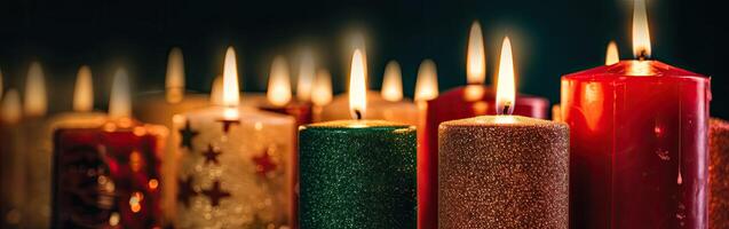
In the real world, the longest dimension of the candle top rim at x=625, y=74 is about 7 cm.
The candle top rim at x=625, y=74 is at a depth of 68 cm.
